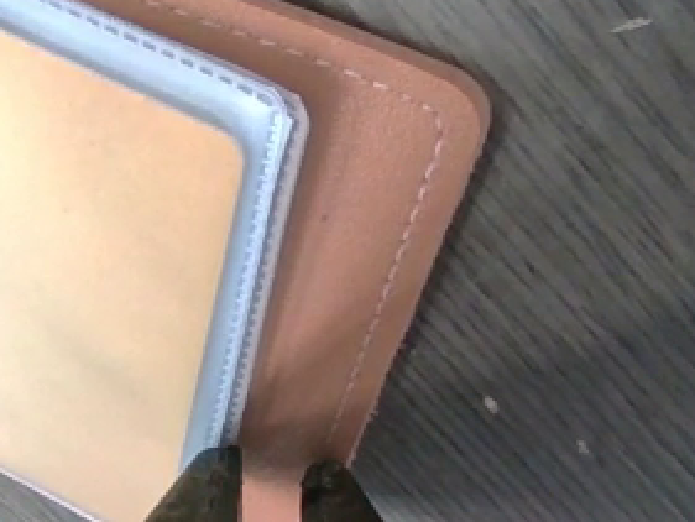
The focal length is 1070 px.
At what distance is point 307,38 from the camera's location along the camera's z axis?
10.4 centimetres

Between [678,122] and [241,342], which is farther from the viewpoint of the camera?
[241,342]

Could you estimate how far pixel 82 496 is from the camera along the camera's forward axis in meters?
0.16

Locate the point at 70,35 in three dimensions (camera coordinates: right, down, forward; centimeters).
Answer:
(-2.8, -2.2, 10.7)

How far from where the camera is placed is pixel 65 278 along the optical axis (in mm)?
130

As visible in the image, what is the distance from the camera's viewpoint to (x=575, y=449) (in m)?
0.13

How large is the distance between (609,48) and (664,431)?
0.151 feet

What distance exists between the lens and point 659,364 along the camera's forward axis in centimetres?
11.5

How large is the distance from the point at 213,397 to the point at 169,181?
3.3 centimetres

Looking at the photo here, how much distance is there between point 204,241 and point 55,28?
0.03 metres

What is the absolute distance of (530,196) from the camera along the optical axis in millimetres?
109

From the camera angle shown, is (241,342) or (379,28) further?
(241,342)

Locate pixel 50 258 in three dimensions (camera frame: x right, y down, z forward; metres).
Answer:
(-0.036, 0.000, 0.129)

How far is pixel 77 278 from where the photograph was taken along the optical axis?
0.13m

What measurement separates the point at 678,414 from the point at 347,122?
1.90 inches

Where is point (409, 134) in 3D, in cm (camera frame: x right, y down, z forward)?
(0.6, -1.2, 10.7)

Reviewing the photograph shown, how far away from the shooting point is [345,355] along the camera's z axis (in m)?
0.13

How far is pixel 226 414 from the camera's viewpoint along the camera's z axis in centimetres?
13.6

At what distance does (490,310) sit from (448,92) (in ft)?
0.09
